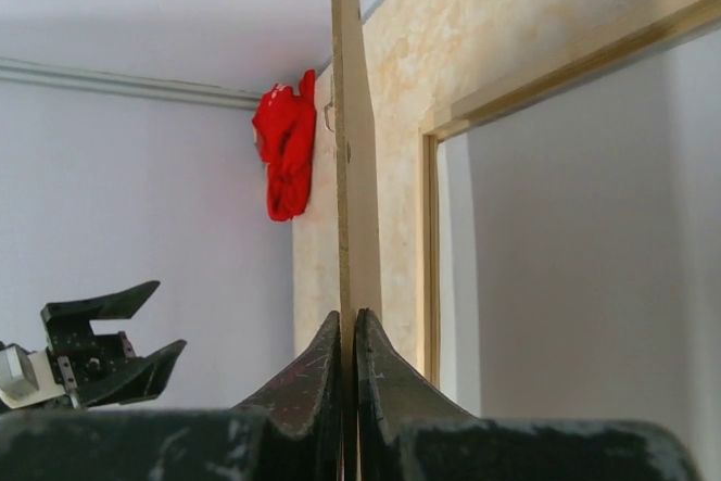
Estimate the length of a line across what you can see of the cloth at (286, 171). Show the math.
Real span ~ 23.6 cm
Edges: (282, 85), (289, 218)
Span in the image = sqrt((289 - 282)**2 + (218 - 85)**2) = 133 px
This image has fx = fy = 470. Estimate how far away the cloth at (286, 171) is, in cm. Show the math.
Depth = focal length * real span / span in the image = 470 * 23.6 / 133 = 83.4 cm
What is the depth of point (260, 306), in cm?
97.2
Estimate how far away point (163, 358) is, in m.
0.535
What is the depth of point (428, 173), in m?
0.459
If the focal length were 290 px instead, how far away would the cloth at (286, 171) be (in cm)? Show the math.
Depth = focal length * real span / span in the image = 290 * 23.6 / 133 = 51.5 cm
